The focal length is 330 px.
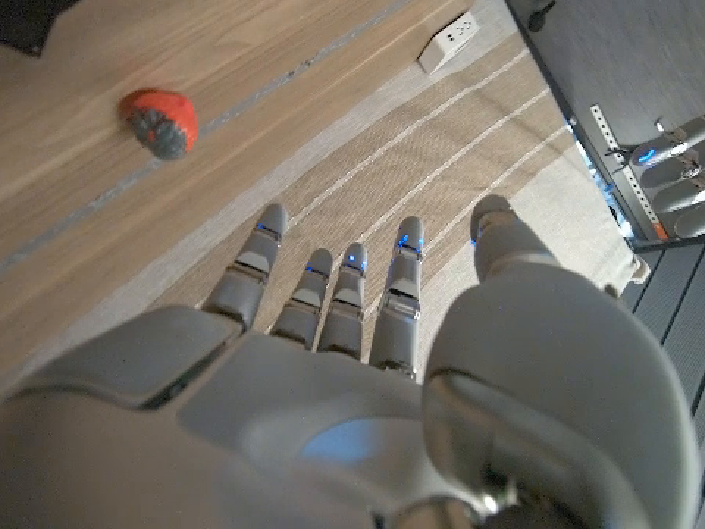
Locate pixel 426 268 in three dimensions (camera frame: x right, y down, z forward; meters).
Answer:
(0.164, 0.008, 0.700)

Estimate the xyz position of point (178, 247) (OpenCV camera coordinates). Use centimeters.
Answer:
(-28.2, -2.4, 56.7)

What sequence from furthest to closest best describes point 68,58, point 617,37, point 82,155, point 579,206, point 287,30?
point 617,37
point 579,206
point 287,30
point 82,155
point 68,58

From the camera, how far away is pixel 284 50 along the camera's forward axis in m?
0.34

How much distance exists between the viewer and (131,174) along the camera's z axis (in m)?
0.32

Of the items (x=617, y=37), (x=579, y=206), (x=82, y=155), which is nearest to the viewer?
(x=82, y=155)

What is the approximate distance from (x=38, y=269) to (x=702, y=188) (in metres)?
0.55

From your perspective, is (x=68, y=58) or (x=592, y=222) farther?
(x=592, y=222)

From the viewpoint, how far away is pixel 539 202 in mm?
823

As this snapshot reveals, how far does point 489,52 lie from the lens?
2.724 feet

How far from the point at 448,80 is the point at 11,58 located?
2.617 ft

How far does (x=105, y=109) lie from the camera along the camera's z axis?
0.24m

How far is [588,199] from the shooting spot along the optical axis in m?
0.88

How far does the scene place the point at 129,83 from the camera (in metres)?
0.23

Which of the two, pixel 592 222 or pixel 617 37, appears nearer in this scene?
pixel 592 222

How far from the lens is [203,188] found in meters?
0.47

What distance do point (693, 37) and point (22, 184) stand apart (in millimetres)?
2052

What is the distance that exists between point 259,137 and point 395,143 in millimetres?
348

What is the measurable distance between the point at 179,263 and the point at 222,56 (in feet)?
1.21

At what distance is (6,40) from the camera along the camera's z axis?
0.16m

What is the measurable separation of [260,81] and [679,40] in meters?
1.85

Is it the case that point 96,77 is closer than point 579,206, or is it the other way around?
point 96,77

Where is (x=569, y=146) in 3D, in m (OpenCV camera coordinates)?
(0.616, -0.309, 0.882)
